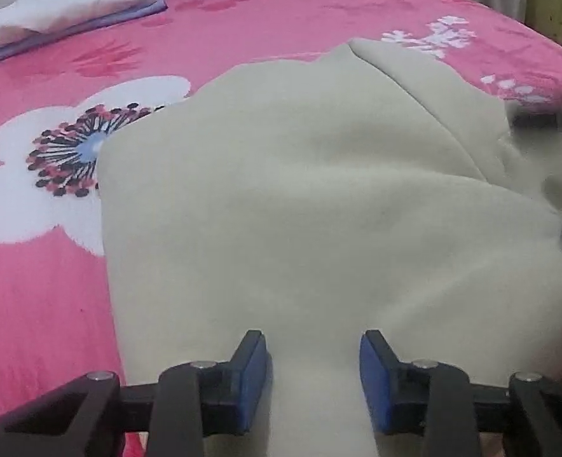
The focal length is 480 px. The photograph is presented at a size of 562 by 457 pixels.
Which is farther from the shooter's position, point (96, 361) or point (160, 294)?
point (96, 361)

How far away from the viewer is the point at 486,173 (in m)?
0.203

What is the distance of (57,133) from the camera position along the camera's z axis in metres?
0.364

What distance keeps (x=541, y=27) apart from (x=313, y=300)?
1881 millimetres

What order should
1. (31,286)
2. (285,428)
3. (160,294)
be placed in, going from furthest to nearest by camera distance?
(31,286)
(160,294)
(285,428)

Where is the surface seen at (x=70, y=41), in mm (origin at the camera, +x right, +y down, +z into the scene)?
(-295, -258, 578)

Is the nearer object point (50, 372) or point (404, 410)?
point (404, 410)

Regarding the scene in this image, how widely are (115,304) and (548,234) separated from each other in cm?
16.4

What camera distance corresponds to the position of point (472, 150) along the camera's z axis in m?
0.211

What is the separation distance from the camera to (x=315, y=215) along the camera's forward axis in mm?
177

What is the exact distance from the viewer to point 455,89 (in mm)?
234

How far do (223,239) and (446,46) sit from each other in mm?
336

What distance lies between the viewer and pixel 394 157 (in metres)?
0.206

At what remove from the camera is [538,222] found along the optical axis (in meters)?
0.163

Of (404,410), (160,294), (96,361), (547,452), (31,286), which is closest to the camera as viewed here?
(547,452)

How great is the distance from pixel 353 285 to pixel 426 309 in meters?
0.026

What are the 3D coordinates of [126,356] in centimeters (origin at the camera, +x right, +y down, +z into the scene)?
(-5.2, 4.3, 15.0)

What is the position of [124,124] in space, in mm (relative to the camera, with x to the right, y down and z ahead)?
(-126, -83, 360)

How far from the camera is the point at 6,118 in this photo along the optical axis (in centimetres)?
40.8

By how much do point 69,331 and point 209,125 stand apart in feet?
0.400

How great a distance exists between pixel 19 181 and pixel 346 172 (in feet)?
0.828

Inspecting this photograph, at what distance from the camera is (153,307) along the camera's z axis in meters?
0.161

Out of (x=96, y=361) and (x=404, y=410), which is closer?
(x=404, y=410)
